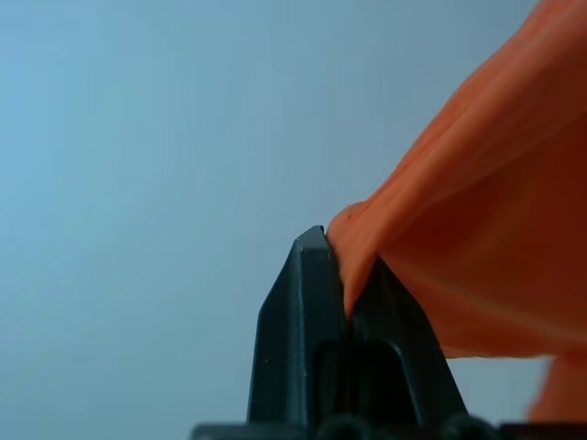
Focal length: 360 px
<question>If I'm looking through this camera, how far away is pixel (186, 255)? (Unit: millimetres)</question>
<answer>494 millimetres.</answer>
<question>In this picture, how far from the camera is pixel (376, 265)? (Unit: millimetres)</question>
<answer>73 millimetres.</answer>
<question>From this vantage point, how far off is pixel (486, 248)? (Unit: millimetres)</question>
<answer>100 millimetres.</answer>
<question>Find the distance between pixel (486, 248) and pixel (394, 281). (Unit: millimetres)</question>
<answer>45 millimetres.</answer>
